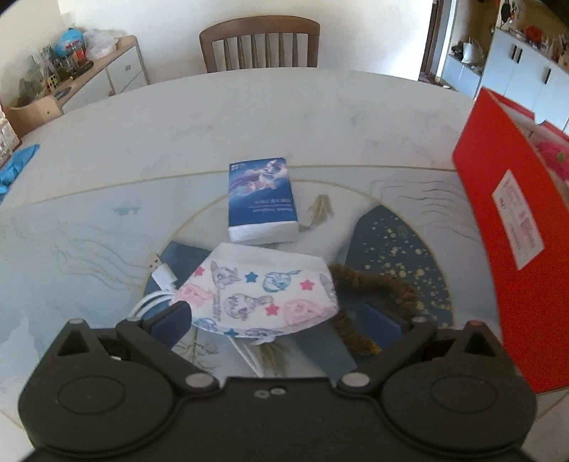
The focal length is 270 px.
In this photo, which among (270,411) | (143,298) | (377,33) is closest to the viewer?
(270,411)

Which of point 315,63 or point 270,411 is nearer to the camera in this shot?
point 270,411

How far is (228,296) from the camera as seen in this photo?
5.95 inches

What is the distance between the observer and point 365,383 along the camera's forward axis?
5.7 cm

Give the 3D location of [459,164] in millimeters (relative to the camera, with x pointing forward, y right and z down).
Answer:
(233, 196, -86)

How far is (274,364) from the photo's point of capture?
150 mm

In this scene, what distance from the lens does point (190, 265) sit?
0.621ft

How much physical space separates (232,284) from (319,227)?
8.6 cm

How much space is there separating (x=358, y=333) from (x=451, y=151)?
25.7 centimetres

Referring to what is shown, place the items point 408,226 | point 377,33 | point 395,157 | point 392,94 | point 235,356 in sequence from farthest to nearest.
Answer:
point 377,33
point 392,94
point 395,157
point 408,226
point 235,356

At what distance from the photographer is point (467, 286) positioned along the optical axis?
0.17 meters

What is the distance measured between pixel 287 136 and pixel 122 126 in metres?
0.26

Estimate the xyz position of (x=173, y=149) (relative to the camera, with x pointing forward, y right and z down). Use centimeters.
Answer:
(27.0, -12.2, -10.6)

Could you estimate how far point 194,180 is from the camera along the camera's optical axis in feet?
0.79

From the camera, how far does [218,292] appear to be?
6.02 inches

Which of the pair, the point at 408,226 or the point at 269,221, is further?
the point at 408,226

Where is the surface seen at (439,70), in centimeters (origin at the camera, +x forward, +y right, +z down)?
(192.1, 162.6, -176.2)

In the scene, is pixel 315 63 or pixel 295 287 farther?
pixel 315 63

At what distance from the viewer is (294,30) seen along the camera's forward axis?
0.70 m

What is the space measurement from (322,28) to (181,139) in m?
0.88

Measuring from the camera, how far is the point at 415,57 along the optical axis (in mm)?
827

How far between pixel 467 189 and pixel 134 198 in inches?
13.25

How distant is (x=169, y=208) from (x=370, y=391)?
21.7 cm
